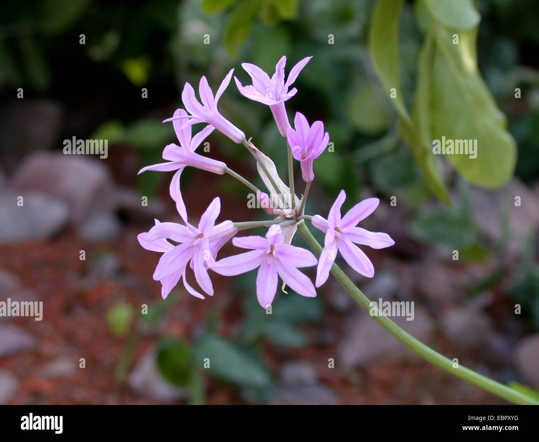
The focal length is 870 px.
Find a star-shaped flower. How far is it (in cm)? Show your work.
Pixel: (348, 236)
Endpoints: (319, 286), (363, 200)
Size in the image = √((363 − 319)² + (286 − 200)²) = 97 px
True size ≈ 2.8 cm
Distance from the camera = focal length × true size ÷ size in the image = 870 × 2.8 ÷ 97 = 25.1 cm
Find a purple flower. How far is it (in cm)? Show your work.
Pixel: (185, 159)
Endpoints: (183, 220), (186, 112)
Size in the image = √((186 − 183)² + (220 − 112)²) = 108 px
True size ≈ 3.3 cm
Distance from the camera = focal length × true size ÷ size in the image = 870 × 3.3 ÷ 108 = 26.6 cm
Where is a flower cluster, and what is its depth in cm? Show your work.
Pixel: (284, 216)
Endpoints: (202, 77), (299, 294)
Size in the image = √((299 − 202)² + (294 − 77)²) = 238 px
True size ≈ 6.8 cm
Distance from the camera = focal length × true size ÷ size in the image = 870 × 6.8 ÷ 238 = 24.9 cm
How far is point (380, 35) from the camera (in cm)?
39.7
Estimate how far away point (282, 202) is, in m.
0.256
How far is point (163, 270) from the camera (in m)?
0.247
